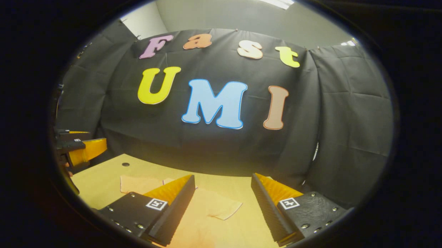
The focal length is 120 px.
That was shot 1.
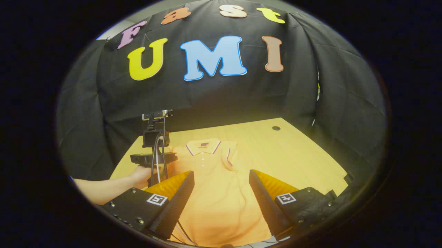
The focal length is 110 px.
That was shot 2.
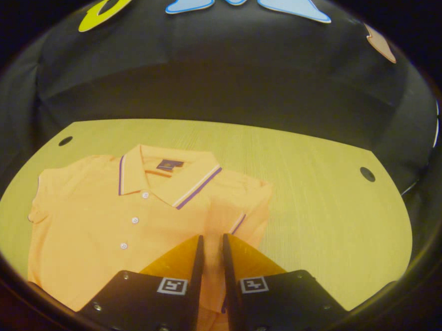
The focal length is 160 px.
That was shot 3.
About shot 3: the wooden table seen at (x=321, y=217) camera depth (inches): 8
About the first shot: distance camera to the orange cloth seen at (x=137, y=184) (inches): 14
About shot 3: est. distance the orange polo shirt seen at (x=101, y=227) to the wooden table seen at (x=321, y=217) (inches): 12
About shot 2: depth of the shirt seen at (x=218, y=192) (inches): 12
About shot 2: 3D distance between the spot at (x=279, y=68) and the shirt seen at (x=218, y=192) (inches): 32
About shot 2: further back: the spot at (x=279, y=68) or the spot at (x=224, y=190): spot at (x=279, y=68)
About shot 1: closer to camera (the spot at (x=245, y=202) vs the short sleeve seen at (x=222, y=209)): short sleeve seen at (x=222, y=209)
